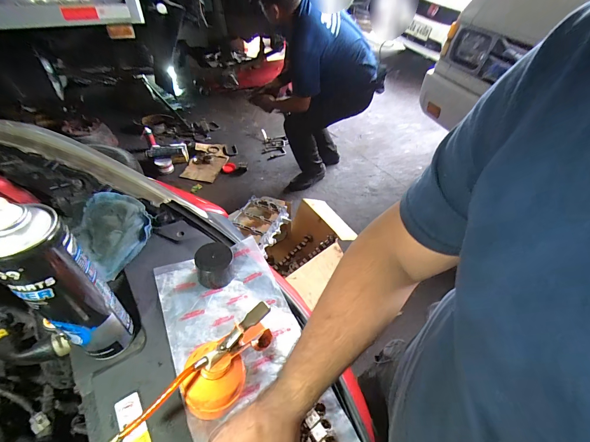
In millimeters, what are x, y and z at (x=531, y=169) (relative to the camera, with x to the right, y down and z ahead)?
(138, -30, 167)

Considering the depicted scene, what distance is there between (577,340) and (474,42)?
2.085 meters

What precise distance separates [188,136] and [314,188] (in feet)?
4.403

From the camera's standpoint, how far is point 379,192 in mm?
2124

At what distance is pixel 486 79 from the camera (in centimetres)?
170.7

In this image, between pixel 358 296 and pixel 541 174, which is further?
pixel 358 296

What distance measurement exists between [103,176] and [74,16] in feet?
5.256

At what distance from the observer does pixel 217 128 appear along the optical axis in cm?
270.4

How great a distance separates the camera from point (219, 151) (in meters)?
2.396

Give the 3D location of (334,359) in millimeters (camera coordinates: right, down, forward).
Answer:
(43, 151, 311)

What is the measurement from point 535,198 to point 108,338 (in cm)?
47.9

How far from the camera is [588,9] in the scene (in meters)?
0.167

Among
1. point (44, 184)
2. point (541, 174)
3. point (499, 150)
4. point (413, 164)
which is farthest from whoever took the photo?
point (413, 164)

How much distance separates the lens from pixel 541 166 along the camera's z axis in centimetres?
16.3

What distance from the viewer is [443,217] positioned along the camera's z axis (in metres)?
0.258

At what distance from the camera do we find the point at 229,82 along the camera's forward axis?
254.7 cm

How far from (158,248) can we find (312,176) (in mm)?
1721

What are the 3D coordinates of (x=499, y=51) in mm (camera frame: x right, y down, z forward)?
(1160, -961, 1621)

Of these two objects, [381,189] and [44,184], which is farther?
[381,189]

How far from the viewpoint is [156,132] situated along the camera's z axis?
2.544 m

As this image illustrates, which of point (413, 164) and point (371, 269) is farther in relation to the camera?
point (413, 164)

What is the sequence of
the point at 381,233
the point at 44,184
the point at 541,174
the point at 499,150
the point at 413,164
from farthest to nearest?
the point at 413,164
the point at 44,184
the point at 381,233
the point at 499,150
the point at 541,174

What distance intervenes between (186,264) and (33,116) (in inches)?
97.67
